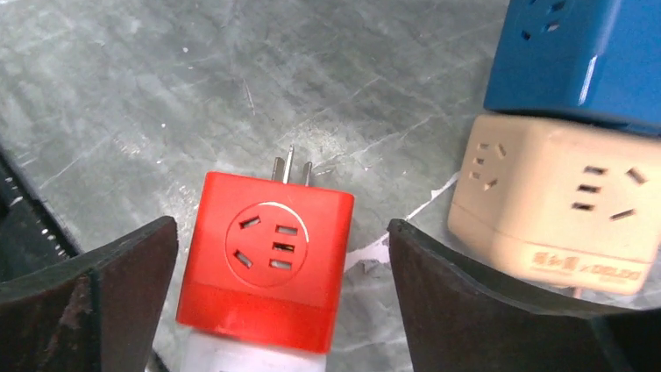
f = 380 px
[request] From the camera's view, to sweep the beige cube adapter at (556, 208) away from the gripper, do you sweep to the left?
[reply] no
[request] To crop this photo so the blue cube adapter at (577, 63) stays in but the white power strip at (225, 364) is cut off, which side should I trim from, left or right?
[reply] left
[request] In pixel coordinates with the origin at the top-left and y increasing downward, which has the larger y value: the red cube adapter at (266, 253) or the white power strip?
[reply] the white power strip
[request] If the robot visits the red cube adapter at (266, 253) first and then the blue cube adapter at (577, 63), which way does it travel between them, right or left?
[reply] right
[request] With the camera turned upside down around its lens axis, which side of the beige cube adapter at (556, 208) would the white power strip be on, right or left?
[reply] right
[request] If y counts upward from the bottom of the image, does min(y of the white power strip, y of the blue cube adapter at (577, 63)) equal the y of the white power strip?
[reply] yes
